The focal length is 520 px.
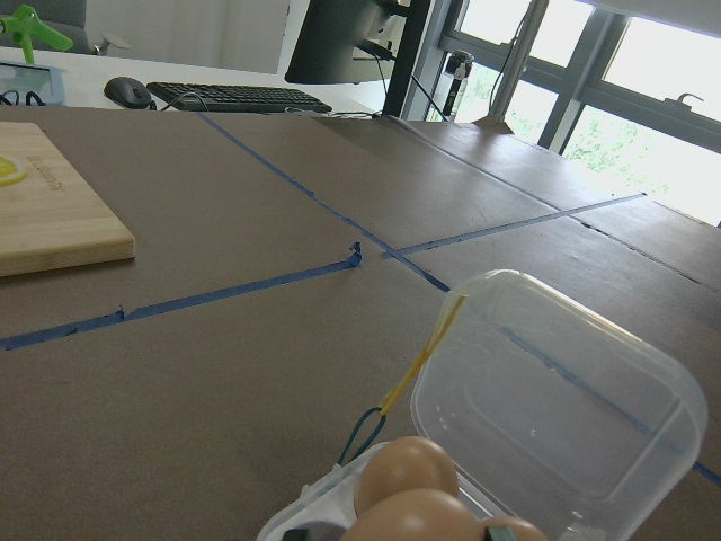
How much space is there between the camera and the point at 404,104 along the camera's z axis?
1.138m

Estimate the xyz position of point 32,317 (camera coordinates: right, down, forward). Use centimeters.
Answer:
(-19.7, 2.6, 31.3)

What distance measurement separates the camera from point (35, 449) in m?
0.241

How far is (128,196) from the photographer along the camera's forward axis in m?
0.478

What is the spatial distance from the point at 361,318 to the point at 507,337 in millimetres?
201

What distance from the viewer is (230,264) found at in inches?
16.76

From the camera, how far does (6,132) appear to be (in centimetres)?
48.2

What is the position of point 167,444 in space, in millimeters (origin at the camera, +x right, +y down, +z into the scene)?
(-97, 86, 263)

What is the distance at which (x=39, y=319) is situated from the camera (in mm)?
313

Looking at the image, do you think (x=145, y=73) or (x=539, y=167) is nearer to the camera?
(x=539, y=167)

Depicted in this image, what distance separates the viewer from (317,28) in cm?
88.7

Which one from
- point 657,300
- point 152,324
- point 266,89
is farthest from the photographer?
point 266,89

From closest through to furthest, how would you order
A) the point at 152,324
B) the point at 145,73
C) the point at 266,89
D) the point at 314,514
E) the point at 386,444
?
the point at 314,514 → the point at 386,444 → the point at 152,324 → the point at 145,73 → the point at 266,89

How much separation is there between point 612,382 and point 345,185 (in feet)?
1.624

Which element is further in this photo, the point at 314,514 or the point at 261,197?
the point at 261,197

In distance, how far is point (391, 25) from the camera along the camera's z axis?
109.4 cm

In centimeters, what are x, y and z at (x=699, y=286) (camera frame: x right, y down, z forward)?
(44.8, 1.8, 69.2)

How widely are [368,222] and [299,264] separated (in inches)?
5.66

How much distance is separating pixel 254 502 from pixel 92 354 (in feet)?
0.431

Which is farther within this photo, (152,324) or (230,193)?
(230,193)

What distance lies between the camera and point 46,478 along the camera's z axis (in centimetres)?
23.0

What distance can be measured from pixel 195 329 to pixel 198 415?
75 millimetres

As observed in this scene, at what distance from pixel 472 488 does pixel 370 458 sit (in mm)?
47
